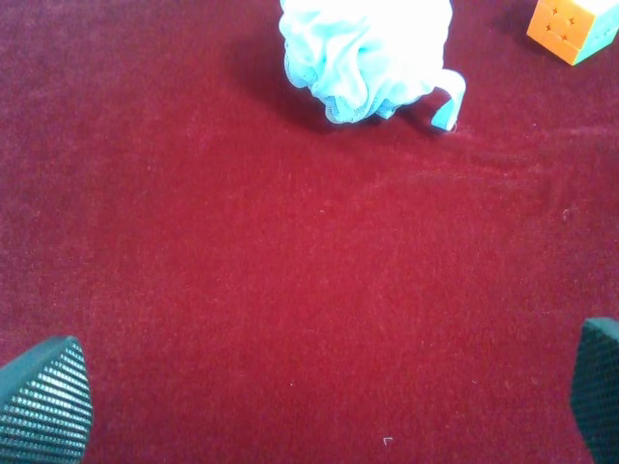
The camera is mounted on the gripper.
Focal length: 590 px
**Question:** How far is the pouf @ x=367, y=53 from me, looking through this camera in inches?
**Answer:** ~17.6 inches

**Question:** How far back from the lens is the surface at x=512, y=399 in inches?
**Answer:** ~14.5 inches

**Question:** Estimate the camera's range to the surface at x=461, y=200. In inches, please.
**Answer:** ~17.9 inches

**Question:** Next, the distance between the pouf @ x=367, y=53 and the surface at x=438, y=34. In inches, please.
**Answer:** ~2.4 inches

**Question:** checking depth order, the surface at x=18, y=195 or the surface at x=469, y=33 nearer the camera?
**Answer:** the surface at x=18, y=195

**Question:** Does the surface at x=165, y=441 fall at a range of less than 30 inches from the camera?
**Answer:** yes

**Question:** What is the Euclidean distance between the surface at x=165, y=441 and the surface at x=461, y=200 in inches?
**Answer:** ~10.7 inches

